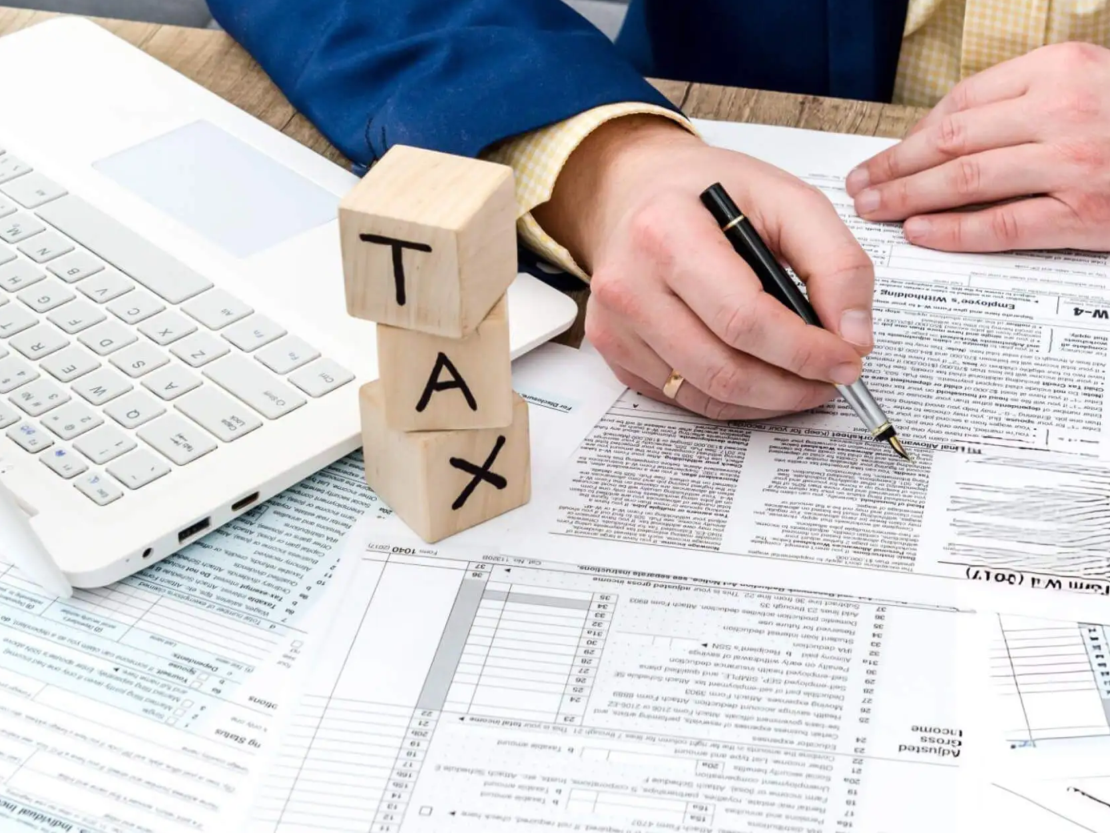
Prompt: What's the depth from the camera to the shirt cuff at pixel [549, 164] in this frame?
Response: Approx. 0.812m.

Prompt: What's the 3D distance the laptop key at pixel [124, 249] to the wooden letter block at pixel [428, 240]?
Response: Approx. 0.203m.

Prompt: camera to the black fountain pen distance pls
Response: Approx. 0.717m.

